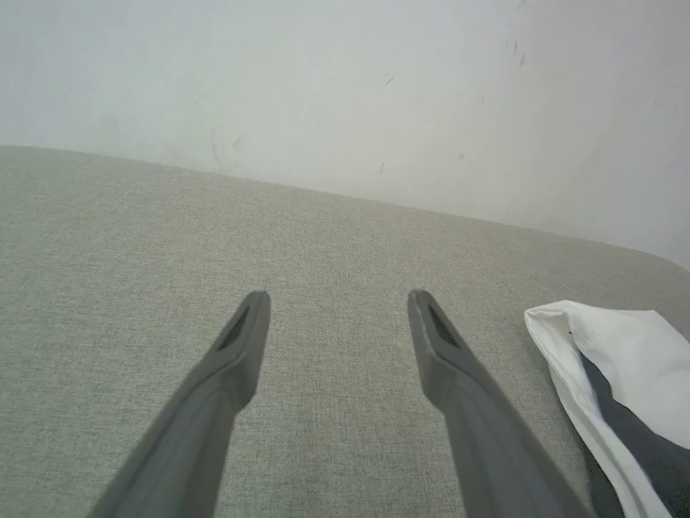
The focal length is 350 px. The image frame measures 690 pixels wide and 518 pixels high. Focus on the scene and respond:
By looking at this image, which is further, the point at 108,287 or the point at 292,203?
the point at 292,203

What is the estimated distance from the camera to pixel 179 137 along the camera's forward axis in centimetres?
52.5

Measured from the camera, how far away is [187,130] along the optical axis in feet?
1.704

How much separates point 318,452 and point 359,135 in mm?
460

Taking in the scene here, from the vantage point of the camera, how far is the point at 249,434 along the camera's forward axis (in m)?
0.185

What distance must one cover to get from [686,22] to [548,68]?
20.7 centimetres

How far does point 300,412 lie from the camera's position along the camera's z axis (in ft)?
0.652

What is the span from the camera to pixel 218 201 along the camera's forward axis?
36.0 centimetres

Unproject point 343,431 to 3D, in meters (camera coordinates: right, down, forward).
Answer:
(-0.001, 0.094, 0.196)

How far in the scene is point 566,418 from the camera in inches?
9.22

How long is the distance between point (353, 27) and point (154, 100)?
29.2 cm

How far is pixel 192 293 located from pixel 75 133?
1.456 ft

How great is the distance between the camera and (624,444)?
217mm

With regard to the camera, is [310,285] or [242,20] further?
[242,20]

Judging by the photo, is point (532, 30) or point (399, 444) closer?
point (399, 444)

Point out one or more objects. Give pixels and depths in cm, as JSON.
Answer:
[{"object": "garment", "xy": [642, 373], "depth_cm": 24.4}, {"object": "white wall", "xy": [355, 87], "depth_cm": 49.5}]

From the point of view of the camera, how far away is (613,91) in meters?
0.520

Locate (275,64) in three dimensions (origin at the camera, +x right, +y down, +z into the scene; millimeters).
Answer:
(-94, -262, 469)
